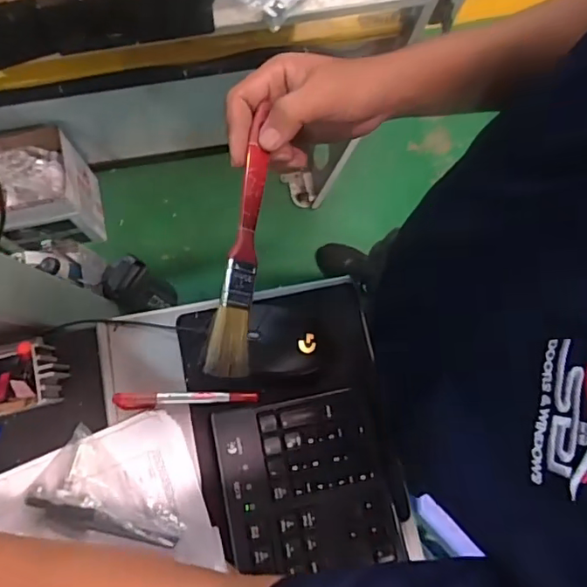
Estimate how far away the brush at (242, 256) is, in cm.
37.6
